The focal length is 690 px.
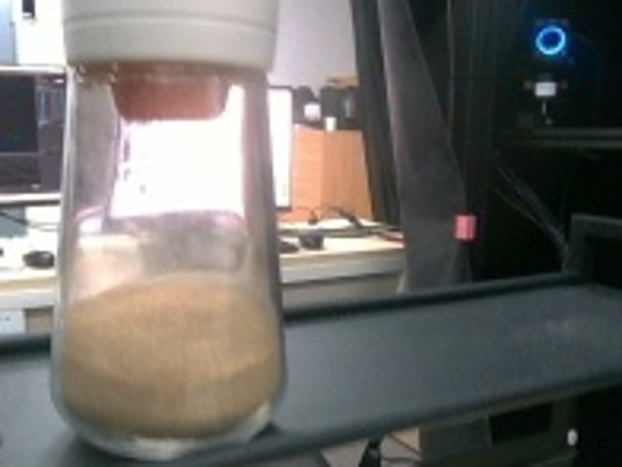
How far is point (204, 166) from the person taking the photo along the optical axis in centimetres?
17.8

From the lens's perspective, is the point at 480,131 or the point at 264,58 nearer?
the point at 264,58

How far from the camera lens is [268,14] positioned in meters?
0.19

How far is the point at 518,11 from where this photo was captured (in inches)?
61.81

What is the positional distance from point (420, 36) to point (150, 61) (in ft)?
4.86

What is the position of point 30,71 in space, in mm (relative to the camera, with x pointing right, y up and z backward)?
(-710, 408, -1713)

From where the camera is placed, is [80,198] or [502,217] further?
[502,217]

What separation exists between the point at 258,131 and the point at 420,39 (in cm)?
146.0

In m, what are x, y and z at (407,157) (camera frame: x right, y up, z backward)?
(0.217, 0.172, -1.615)

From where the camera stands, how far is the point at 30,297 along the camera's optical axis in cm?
138.4

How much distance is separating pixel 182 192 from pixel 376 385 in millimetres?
107

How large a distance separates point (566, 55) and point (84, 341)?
1.50m

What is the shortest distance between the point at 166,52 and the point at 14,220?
71.98 inches

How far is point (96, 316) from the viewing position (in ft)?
0.59

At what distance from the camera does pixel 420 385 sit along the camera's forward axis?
0.24 m

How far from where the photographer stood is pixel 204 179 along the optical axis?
178 mm

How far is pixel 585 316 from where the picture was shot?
1.145 feet

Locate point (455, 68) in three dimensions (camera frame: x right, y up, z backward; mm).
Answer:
(312, 359, -1566)

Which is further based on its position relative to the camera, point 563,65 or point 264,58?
point 563,65

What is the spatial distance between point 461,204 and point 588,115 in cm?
31.4

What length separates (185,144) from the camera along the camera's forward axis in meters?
0.18
